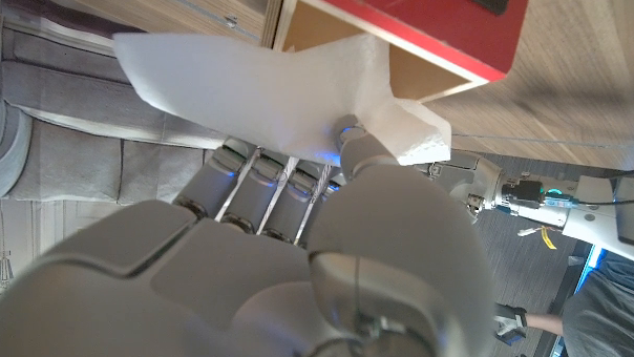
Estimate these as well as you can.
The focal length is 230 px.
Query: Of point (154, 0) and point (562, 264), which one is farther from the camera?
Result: Point (562, 264).
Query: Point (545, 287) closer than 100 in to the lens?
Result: Yep.
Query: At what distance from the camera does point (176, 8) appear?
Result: 14.1 in.
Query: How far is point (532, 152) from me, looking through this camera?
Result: 24.6 in.
